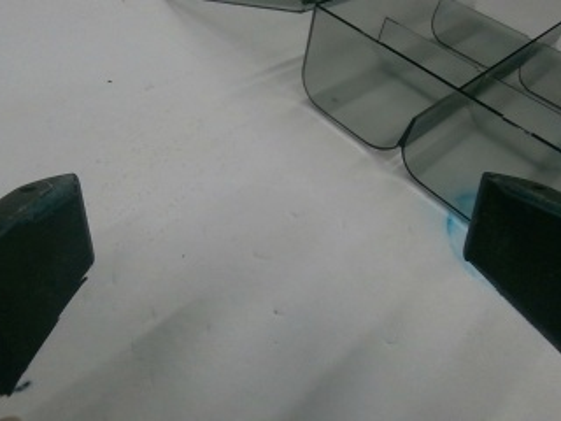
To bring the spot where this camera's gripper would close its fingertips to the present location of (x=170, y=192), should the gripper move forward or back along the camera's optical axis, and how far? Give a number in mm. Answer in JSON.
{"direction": "forward", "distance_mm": 37}

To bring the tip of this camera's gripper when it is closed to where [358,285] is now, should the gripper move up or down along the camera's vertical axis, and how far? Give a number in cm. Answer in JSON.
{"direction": "down", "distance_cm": 3.1}

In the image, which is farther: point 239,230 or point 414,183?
point 414,183

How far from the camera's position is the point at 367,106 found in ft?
0.550

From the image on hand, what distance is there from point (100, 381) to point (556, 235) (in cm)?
11.2

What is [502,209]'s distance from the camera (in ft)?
0.258

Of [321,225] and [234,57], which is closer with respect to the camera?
[321,225]

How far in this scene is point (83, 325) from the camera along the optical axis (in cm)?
11.0

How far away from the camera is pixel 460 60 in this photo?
239mm

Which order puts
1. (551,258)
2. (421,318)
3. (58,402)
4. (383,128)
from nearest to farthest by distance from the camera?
1. (551,258)
2. (58,402)
3. (421,318)
4. (383,128)

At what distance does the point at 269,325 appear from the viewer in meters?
0.120

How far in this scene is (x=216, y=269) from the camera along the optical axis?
129 millimetres

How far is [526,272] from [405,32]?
208mm

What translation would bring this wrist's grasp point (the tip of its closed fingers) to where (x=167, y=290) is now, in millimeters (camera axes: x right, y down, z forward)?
(-35, 30, 14)

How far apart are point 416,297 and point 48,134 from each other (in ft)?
0.516

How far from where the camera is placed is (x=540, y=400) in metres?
0.121

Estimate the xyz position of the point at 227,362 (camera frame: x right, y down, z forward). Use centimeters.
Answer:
(-1.6, 4.5, 11.1)

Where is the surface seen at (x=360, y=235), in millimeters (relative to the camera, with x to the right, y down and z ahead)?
(30, 10, 148)

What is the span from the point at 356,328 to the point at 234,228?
55 mm

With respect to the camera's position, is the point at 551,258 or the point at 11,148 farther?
the point at 11,148

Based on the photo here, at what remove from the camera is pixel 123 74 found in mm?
183

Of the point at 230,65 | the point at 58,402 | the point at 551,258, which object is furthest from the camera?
the point at 230,65

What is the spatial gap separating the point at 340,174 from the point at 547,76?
0.170 meters

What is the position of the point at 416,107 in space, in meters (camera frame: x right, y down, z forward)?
(0.053, -0.040, 0.152)

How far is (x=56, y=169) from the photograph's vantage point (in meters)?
0.143

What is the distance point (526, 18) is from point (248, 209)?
0.951 feet

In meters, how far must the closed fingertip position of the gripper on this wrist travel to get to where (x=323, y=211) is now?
0.048
